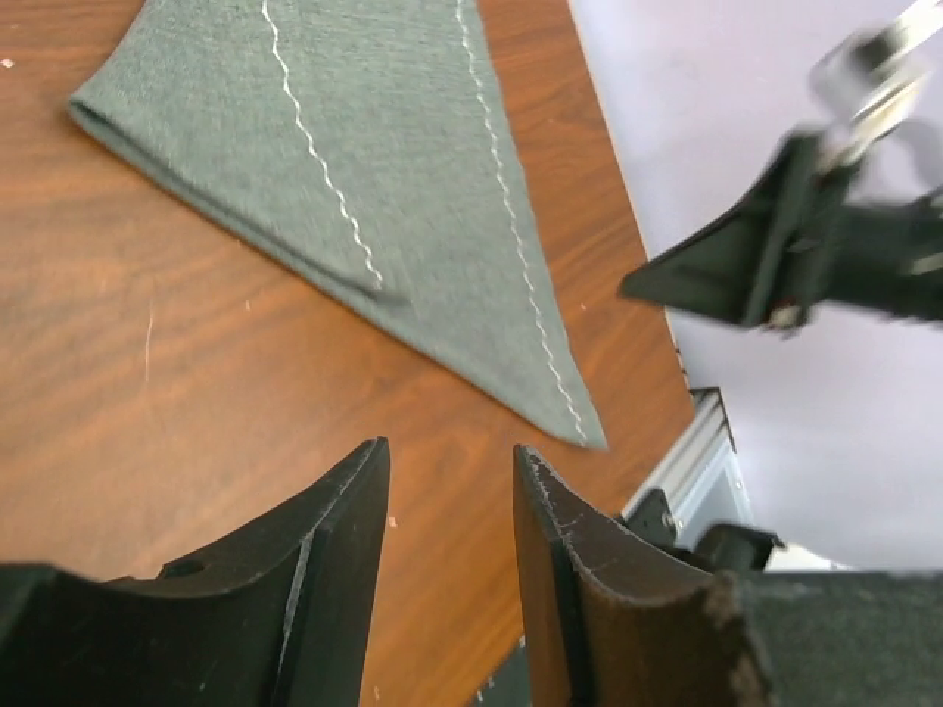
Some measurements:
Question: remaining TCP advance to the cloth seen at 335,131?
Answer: about 0.296 meters

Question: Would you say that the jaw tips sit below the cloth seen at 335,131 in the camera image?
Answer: yes

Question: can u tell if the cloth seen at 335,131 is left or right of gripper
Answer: left

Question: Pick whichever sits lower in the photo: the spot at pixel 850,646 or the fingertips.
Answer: the spot at pixel 850,646

